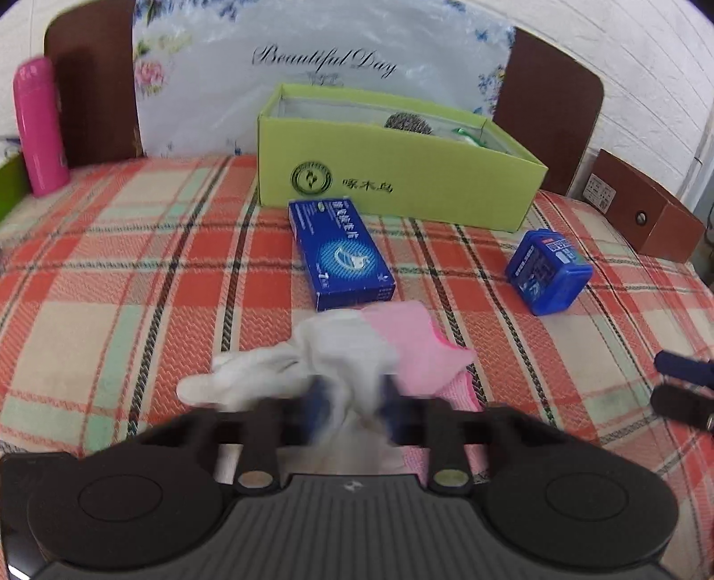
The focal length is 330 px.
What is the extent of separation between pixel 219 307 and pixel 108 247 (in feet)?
0.434

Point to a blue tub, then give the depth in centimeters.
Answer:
(546, 272), 23.6 centimeters

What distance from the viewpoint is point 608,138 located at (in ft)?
1.431

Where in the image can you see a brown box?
(643, 209)

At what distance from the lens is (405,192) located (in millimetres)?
293

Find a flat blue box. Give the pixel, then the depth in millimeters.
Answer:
(341, 251), 237 millimeters

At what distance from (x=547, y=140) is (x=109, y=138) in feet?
2.161

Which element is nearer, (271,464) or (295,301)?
(271,464)

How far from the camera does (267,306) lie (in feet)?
0.712

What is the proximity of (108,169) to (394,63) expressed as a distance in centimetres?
39.5

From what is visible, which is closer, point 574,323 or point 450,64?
point 574,323

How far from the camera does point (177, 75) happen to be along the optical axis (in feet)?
0.958

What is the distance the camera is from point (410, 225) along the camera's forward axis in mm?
308

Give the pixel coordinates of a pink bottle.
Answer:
(40,130)

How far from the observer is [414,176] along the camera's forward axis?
11.00 inches

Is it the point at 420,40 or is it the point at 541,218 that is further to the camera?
the point at 541,218

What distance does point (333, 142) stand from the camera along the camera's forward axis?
24.9 cm

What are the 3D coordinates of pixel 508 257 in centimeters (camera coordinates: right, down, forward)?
(15.7, -4.4, 30.5)

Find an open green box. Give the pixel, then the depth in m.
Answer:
[401,178], 0.280 m

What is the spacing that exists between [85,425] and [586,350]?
14.75 inches

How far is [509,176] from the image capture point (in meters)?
0.282

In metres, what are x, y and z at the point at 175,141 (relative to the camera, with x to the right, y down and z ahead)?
(-0.236, -0.213, 0.360)
